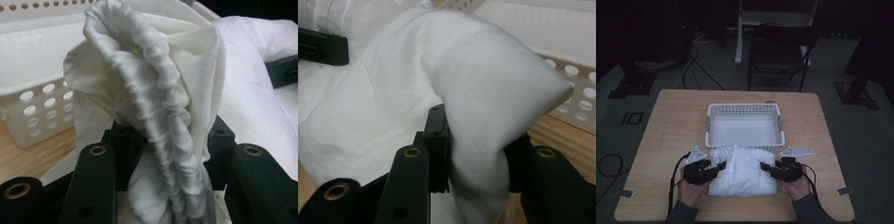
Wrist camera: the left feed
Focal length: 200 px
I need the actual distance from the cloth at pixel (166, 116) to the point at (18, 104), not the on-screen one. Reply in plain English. Straight line: 0.110 m.
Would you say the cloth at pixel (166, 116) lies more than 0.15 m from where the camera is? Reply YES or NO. NO
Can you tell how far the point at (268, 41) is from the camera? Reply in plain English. Close to 0.164 m.
